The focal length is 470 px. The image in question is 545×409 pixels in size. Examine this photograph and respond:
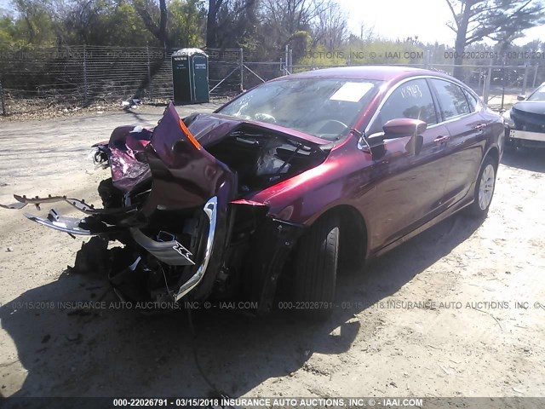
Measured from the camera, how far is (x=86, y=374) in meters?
2.79

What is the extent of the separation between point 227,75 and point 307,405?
20.6 meters

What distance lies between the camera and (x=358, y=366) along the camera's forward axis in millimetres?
2930

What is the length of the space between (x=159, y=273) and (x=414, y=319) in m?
1.90

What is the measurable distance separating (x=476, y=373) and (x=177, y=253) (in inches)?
77.8

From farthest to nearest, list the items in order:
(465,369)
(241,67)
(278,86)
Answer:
(241,67) > (278,86) > (465,369)

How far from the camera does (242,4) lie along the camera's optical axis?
26.3m

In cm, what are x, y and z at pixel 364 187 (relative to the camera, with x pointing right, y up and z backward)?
(67, 13, -341)

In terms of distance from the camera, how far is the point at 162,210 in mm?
2967

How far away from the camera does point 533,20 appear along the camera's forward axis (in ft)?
98.6

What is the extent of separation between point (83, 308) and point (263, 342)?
1402 millimetres

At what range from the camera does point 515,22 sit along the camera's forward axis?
30.6 metres

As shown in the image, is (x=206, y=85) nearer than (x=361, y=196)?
No

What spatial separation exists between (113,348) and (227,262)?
38.3 inches

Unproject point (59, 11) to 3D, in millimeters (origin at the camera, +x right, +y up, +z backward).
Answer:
(-9969, 9014, -21812)

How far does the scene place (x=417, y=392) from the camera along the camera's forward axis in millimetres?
2729

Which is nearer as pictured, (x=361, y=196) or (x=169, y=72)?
(x=361, y=196)

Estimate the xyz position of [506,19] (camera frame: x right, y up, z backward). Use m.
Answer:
(15.46, 12.25, -30.86)

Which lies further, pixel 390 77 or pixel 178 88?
pixel 178 88

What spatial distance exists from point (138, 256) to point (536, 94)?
992 centimetres

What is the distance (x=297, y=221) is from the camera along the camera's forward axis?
2.91 metres

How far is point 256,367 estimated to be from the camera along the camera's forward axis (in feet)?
9.48

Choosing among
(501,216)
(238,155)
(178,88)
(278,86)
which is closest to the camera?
(238,155)
